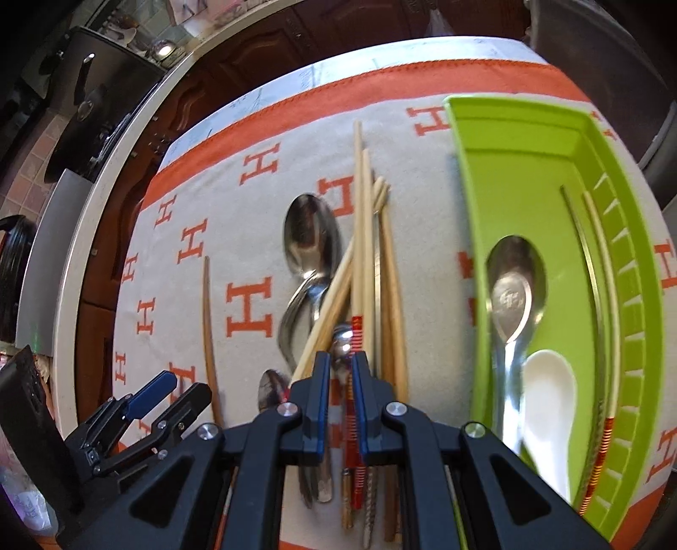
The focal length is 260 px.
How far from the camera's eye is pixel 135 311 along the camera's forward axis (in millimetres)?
265

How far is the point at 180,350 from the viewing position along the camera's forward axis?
0.210 metres

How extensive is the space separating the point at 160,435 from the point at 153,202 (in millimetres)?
373

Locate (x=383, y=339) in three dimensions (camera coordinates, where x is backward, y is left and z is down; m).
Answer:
(-0.144, -0.025, 0.027)

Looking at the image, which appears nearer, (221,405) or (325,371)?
(325,371)

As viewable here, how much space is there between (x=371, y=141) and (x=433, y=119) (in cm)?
5.9

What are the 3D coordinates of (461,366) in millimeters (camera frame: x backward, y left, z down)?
(-128, -68, 41)

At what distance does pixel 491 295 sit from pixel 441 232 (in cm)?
5.2

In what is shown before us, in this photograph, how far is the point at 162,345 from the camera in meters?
0.224

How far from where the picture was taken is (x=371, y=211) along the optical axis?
160mm

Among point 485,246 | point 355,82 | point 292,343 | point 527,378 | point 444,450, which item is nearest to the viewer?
point 444,450

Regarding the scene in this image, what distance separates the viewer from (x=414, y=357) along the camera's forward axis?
0.139m

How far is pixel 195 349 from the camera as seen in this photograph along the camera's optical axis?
202mm

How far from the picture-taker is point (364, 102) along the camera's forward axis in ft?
0.675

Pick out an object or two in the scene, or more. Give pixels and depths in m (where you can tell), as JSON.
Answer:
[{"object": "red-striped chopstick", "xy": [356, 334], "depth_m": 0.141}, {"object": "white spoon", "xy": [550, 406]}, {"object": "green tray", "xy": [507, 169], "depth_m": 0.139}, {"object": "metal spoon", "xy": [512, 305], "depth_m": 0.116}]

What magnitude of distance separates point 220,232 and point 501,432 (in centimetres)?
26.2

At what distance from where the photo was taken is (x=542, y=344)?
4.34 inches
